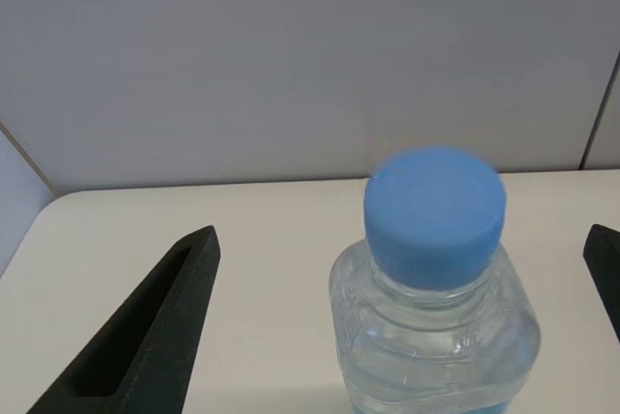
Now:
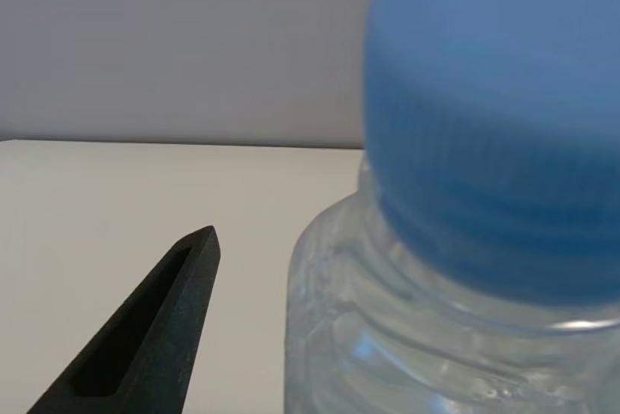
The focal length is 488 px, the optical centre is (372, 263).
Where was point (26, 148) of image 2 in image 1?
[91, 196]
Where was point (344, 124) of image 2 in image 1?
[342, 163]
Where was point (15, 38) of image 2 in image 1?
[88, 117]
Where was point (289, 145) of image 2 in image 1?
[300, 179]
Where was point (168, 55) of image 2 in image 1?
[204, 120]
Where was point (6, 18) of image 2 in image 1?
[82, 104]
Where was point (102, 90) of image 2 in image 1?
[152, 148]
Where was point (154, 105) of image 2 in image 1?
[192, 157]
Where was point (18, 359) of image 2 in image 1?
hidden
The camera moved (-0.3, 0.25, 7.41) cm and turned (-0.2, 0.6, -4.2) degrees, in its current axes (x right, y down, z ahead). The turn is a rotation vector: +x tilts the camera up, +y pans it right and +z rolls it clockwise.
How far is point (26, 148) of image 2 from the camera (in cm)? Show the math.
Match in image 1: (91, 196)
Lens distortion: small
With the camera's turn undone = (91, 196) rotated by (0.2, -0.6, 4.2) degrees = (90, 173)
Disparity in x = 90 - 26 = 64 px
Pixels from centre = 90 - 372 = -282 px
Depth = (focal length * move right - pixels from centre * move ahead) / disparity = (488 * (-0.3) - (-282) * 7.41) / 64 = (-146.4 - (-2089.62)) / 64 = 1943.22 / 64 = 30.4 cm
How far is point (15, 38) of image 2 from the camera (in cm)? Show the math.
Match in image 1: (88, 117)
Lens distortion: small
With the camera's turn undone = (88, 117) rotated by (0.2, -0.6, 4.2) degrees = (92, 93)
Disparity in x = 92 - 15 = 77 px
Pixels from centre = 92 - 372 = -280 px
Depth = (focal length * move right - pixels from centre * move ahead) / disparity = (488 * (-0.3) - (-280) * 7.41) / 77 = (-146.4 - (-2074.8)) / 77 = 1928.4 / 77 = 25.0 cm
